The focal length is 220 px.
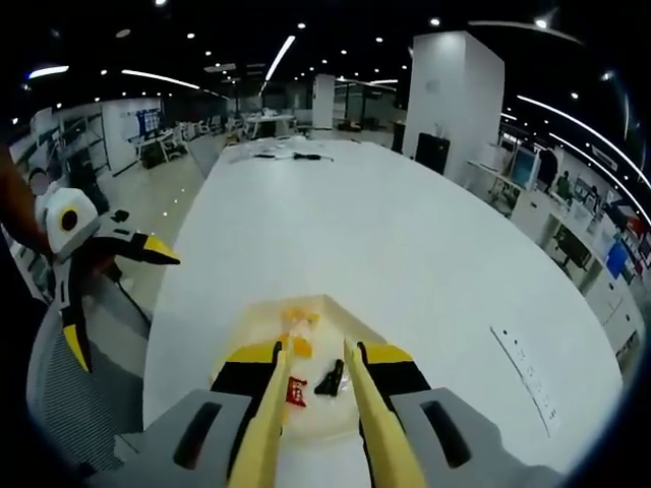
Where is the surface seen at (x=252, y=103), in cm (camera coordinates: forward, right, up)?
(479.2, -192.4, 408.4)

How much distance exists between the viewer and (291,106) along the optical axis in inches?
198.32

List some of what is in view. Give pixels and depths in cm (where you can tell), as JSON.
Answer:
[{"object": "white strip", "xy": [524, 361]}, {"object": "red candy", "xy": [296, 390], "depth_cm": 20.3}, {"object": "container", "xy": [331, 327], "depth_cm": 29.0}]

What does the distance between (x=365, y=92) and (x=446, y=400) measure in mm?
6463

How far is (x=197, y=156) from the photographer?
0.830 metres

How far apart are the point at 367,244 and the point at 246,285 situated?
26.7 centimetres

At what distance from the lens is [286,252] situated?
0.432m

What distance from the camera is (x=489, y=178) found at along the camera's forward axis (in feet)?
6.734

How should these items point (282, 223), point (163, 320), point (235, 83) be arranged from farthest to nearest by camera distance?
point (235, 83), point (282, 223), point (163, 320)

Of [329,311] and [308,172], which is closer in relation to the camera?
[329,311]

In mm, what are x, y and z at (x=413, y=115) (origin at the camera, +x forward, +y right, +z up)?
(2399, 1288, 1880)

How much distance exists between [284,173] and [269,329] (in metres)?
0.694

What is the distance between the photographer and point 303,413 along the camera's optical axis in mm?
194

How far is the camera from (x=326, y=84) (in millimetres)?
4684

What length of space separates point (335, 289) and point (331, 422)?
0.712 ft

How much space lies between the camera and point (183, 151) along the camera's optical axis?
4.490 metres

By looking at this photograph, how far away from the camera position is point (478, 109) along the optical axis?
1.689 meters

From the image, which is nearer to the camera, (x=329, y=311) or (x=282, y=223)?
(x=329, y=311)
